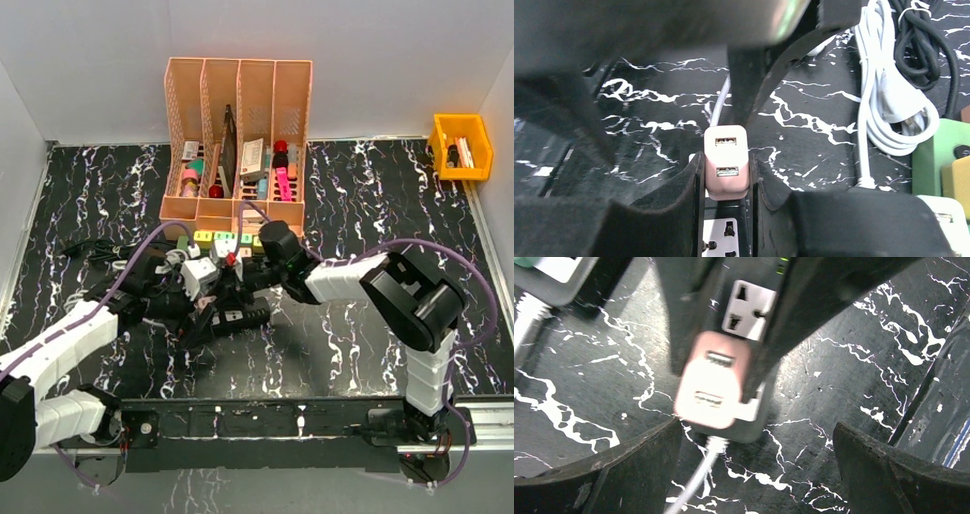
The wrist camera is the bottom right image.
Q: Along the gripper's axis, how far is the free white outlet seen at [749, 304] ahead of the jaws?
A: Roughly 2.6 in ahead of the tips.
